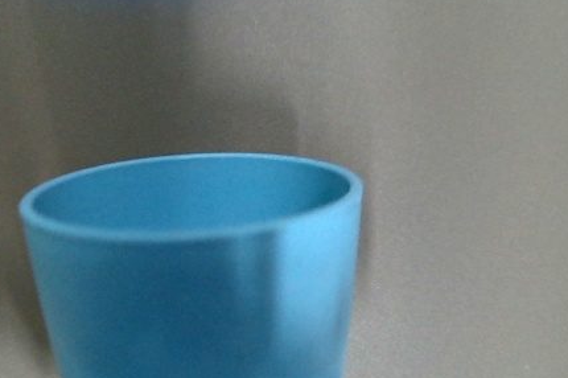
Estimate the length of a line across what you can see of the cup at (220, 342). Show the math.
True size ≈ 8.0 cm
Edge pixels: (50, 342), (345, 342)
Size in pixels = 345 - 50 = 295 px
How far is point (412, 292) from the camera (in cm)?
17.4
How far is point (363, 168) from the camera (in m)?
0.164
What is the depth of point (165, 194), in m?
0.154
